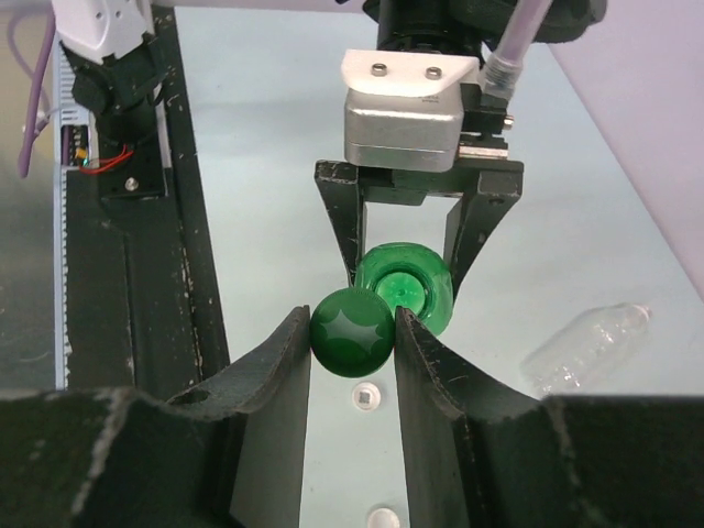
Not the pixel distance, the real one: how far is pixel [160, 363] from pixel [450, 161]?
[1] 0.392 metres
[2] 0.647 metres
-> 1
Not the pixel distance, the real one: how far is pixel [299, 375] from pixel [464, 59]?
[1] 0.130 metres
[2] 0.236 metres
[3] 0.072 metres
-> 1
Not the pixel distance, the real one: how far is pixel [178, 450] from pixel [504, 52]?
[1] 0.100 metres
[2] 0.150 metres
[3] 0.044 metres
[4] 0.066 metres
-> 2
